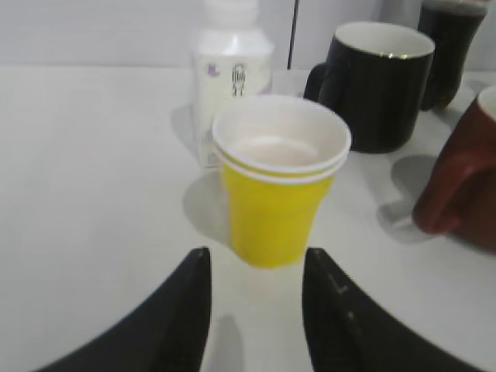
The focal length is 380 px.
physical length of the cup at <283, 146> (cm) ... 9.7
object width the cup at <283, 146> (cm) ... 5.8
lens-to-cup at <283, 146> distance (cm) ... 22.4
